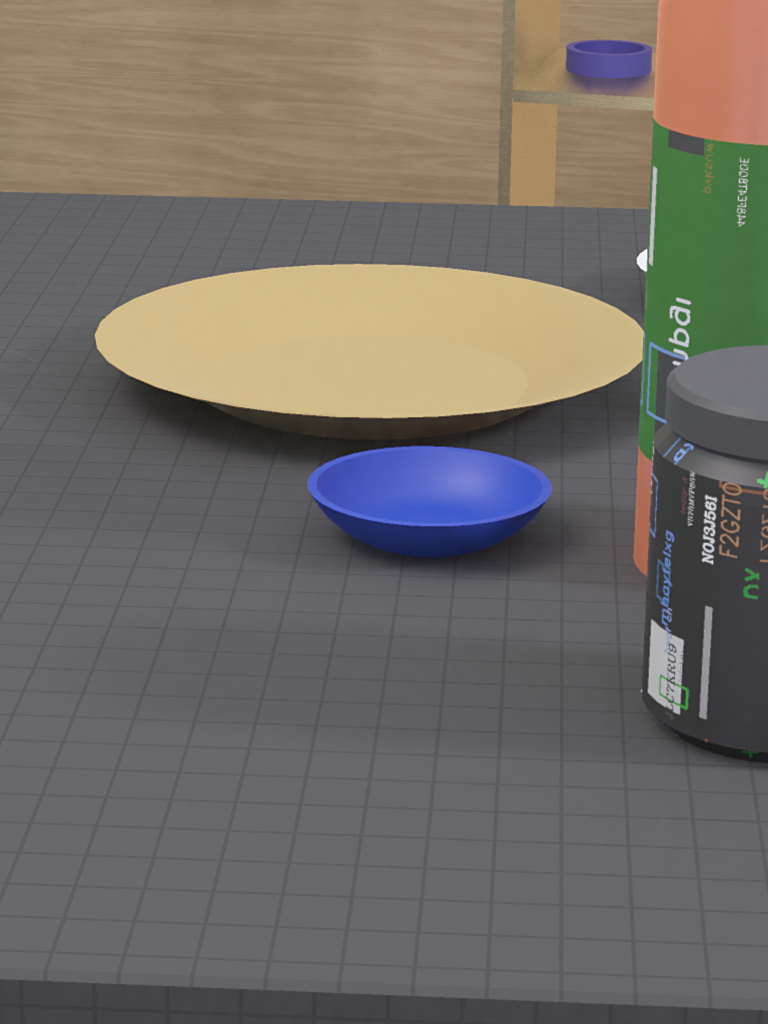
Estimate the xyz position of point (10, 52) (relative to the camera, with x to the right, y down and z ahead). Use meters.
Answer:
(-0.505, -0.621, 3.880)

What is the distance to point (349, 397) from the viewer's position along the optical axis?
111.9 cm

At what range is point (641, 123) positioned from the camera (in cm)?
369.7

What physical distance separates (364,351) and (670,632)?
392 millimetres

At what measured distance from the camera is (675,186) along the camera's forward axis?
0.900m

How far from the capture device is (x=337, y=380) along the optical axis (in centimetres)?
114.0

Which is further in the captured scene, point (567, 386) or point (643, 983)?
point (567, 386)

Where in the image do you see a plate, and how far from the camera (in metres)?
(371, 347), 1.185 metres

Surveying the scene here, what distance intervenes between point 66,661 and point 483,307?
38.5 cm

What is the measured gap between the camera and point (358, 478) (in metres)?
1.000

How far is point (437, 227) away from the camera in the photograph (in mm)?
1397

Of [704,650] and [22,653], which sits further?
[22,653]

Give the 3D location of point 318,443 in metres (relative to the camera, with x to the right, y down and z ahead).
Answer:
(-0.025, -0.026, 1.077)

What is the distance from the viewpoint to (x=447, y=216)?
141.8cm

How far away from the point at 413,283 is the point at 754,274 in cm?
35.2

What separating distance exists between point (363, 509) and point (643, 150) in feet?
9.109

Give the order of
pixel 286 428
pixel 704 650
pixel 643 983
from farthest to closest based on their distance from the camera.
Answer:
pixel 286 428 > pixel 704 650 > pixel 643 983

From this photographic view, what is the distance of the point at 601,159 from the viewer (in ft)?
12.223
